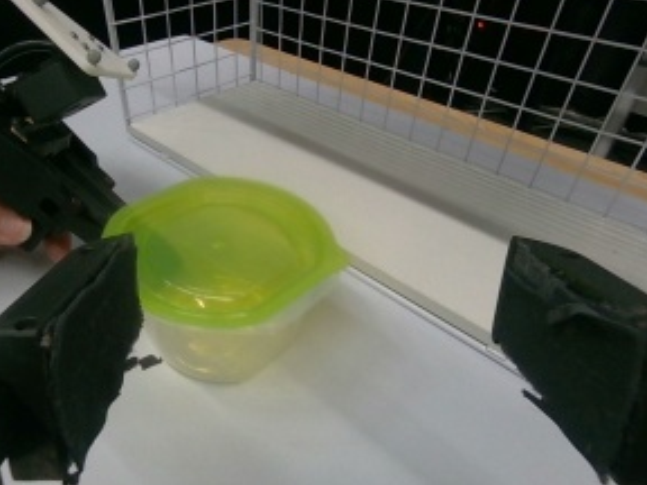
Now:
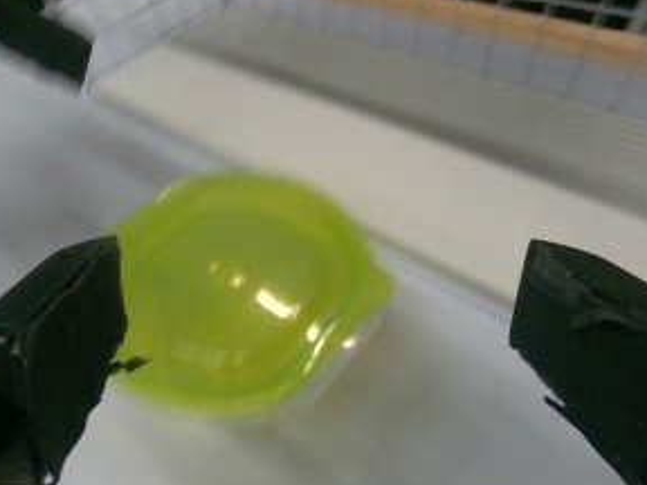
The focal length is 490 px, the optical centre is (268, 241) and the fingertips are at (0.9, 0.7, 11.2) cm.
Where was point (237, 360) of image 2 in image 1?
[214, 305]
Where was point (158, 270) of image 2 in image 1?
[164, 240]
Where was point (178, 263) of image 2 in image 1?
[181, 237]
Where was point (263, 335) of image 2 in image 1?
[239, 291]
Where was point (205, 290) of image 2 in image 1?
[198, 257]
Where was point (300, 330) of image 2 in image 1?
[268, 289]
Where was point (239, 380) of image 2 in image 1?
[216, 317]
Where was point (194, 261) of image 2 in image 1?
[193, 236]
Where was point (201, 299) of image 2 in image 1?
[193, 263]
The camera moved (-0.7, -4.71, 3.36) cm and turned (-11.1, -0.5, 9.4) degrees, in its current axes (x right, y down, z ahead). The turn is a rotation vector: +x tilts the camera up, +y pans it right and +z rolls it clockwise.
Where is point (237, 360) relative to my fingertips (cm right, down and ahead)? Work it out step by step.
Match in image 1: (214, 305)
Lens distortion: small
Without the rotation = (214, 305) rotated by (11.1, 0.5, -9.4) degrees = (222, 218)
Shift in y = 218 − 360 = -142 px
Pixels from centre = 218 − 241 = -23 px
Depth = (focal length × move down − pixels from centre × move ahead) ÷ shift = (490 × (-4.71) − (-23) × 3.36) ÷ (-142) = (-2307.9 − (-77.28)) ÷ (-142) = -2230.62 ÷ (-142) = 15.7 cm
Right of the camera = (x − centre x) × depth ÷ focal length = (237 − 268) × 15.7 ÷ 490 = -1.0 cm
Down from the camera = (y − centre y) × depth ÷ focal length = (360 − 241) × 15.7 ÷ 490 = 3.8 cm
Offset = (right, down, depth) − fingertips = (-1.0, 3.8, 15.7) − (0.9, 0.7, 11.2) = (-1.9, 3.1, 4.5) cm
Between the fingers? no
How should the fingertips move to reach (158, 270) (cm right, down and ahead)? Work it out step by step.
Match in image 1: (164, 240)
Lens distortion: small
Without the rotation = (164, 240) rotated by (11.1, 0.5, -9.4) degrees = (160, 161)
Shift in y = 161 − 270 = -109 px
Pixels from centre = 161 − 241 = -80 px
Depth = (focal length × move down − pixels from centre × move ahead) ÷ shift = (490 × (-4.71) − (-80) × 3.36) ÷ (-109) = (-2307.9 − (-268.8)) ÷ (-109) = -2039.1 ÷ (-109) = 18.7 cm
Right of the camera = (x − centre x) × depth ÷ focal length = (158 − 268) × 18.7 ÷ 490 = -4.2 cm
Down from the camera = (y − centre y) × depth ÷ focal length = (270 − 241) × 18.7 ÷ 490 = 1.1 cm
Offset = (right, down, depth) − fingertips = (-4.2, 1.1, 18.7) − (0.9, 0.7, 11.2) = (-5.1, 0.4, 7.5) cm
Between the fingers? no
